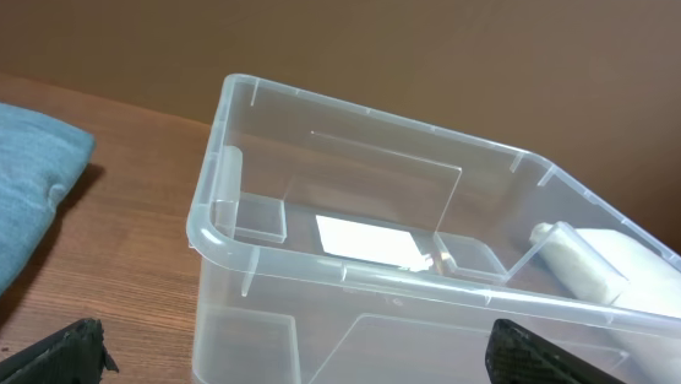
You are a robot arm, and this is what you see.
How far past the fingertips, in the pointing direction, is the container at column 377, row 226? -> Around 0.347 m.
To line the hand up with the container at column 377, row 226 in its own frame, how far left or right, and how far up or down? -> Right 0.094 m and down 0.170 m.
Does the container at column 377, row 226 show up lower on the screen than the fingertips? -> No.
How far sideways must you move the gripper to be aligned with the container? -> Right 0.094 m.
